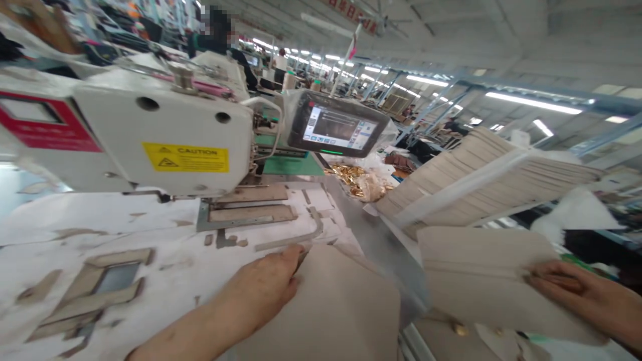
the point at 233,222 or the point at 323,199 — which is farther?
the point at 323,199

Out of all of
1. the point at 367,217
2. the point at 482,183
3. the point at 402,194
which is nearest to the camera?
the point at 482,183

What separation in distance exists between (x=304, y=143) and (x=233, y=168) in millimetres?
192

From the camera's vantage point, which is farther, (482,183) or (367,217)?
(367,217)

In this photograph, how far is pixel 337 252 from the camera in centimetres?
31.1

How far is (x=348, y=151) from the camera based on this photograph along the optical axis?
401mm

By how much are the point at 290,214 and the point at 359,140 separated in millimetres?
275

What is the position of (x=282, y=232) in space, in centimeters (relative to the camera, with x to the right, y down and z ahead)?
(-8.2, 13.3, 31.8)

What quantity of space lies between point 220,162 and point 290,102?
0.689 feet

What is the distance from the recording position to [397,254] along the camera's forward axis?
1.563 feet

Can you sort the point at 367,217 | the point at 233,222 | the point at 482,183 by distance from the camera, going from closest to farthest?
the point at 233,222 < the point at 482,183 < the point at 367,217

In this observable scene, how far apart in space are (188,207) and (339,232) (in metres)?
0.31

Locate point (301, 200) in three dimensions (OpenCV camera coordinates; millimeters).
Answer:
(-58, 64, 412)

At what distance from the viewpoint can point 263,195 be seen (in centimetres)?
35.3

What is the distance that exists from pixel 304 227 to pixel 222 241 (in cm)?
15.1

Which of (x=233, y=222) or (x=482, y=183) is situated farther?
(x=482, y=183)

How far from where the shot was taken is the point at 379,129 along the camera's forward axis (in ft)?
1.23

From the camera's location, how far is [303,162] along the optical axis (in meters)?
0.61

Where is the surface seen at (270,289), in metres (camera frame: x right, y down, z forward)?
(-0.056, 0.148, 0.165)

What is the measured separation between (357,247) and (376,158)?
45.0 centimetres

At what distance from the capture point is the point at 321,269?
272 mm

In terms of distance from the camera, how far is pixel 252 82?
1663mm

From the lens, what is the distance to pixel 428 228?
13.60 inches
